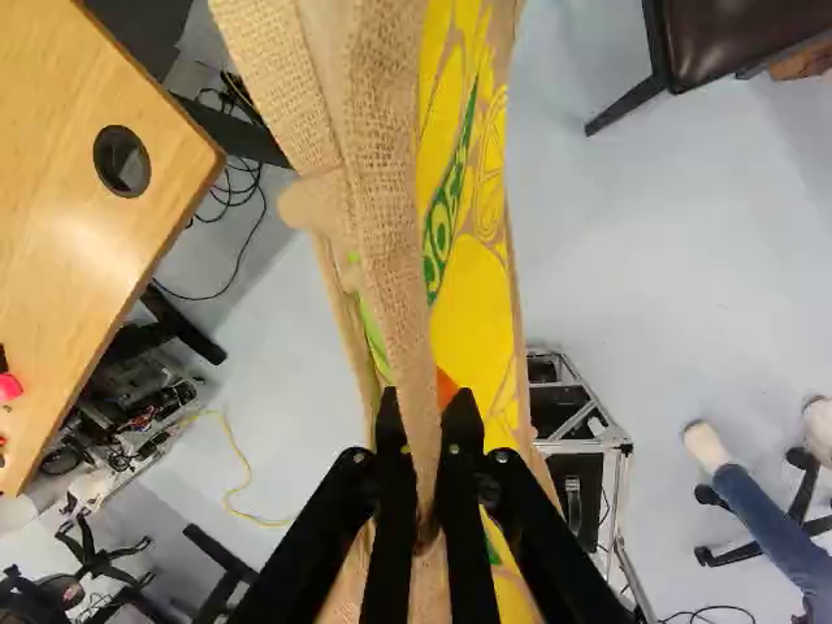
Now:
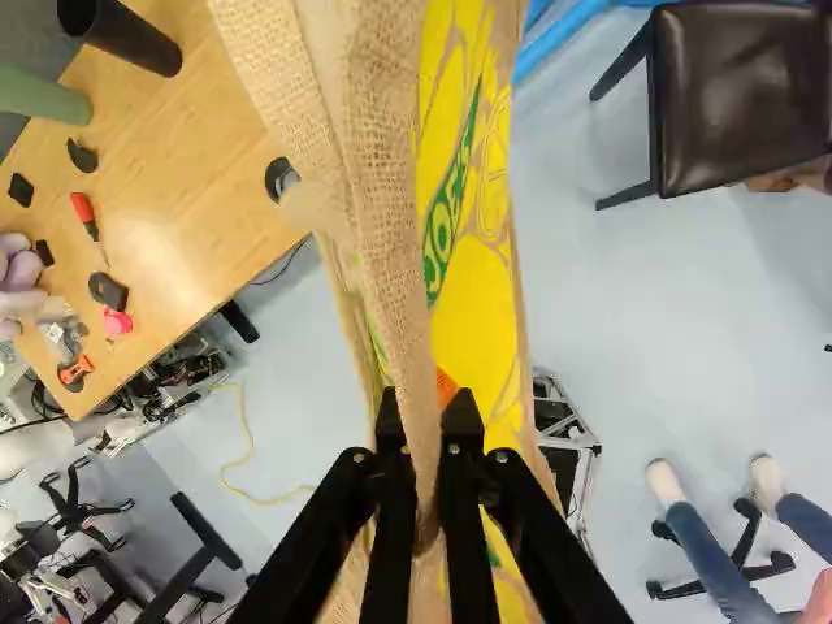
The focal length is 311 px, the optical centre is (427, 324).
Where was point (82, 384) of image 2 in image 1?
[3, 458]
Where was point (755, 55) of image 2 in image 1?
out of view
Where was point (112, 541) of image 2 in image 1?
[138, 579]
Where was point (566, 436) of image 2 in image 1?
[586, 433]
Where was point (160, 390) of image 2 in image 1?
[118, 438]
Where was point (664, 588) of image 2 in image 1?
[715, 554]
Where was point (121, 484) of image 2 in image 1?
[133, 523]
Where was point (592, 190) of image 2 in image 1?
[580, 113]
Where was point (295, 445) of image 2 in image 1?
[293, 462]
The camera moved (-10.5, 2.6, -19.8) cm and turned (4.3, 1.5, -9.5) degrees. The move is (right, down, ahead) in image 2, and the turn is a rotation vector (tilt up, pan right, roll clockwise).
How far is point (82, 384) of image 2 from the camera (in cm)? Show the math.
In image 1: (3, 458)
Lens distortion: too large to triangulate
Depth by eye ≈ 81.3 cm
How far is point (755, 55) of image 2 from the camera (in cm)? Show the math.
In image 1: out of view, so can't triangulate
Depth by eye ≈ 68.8 cm
